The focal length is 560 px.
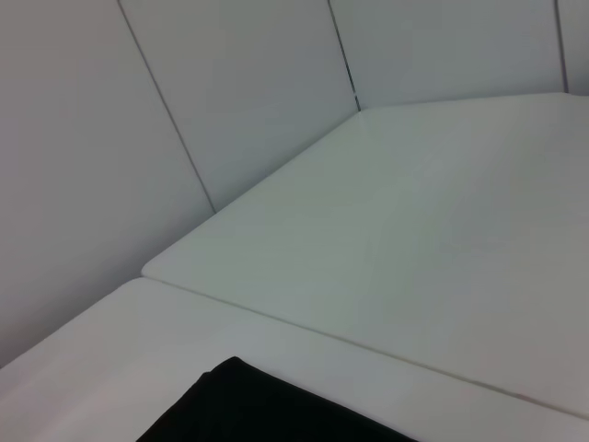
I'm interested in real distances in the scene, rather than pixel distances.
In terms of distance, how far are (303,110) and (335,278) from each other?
49.0cm

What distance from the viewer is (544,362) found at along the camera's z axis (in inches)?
16.62

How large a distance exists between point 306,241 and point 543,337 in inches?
13.22

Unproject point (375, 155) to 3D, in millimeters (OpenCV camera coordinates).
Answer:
(122, -108, 892)

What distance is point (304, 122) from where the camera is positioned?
1.032 metres

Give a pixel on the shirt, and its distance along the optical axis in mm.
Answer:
(249,409), 479 mm

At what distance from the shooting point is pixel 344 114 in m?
1.095

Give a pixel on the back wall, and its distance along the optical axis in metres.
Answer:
[231,92], 0.922 metres

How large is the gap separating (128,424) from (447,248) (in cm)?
36.3

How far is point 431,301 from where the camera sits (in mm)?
528

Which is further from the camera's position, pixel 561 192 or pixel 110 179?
pixel 110 179

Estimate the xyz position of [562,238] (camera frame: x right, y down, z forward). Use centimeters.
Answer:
(25.4, 1.5, 54.5)

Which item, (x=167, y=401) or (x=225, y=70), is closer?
(x=167, y=401)

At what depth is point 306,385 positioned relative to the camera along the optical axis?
1.595ft

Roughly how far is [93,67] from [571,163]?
63.2 cm

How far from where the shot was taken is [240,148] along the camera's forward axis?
955 millimetres

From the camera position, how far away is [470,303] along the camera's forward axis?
1.664 ft

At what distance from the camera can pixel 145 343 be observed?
2.098ft
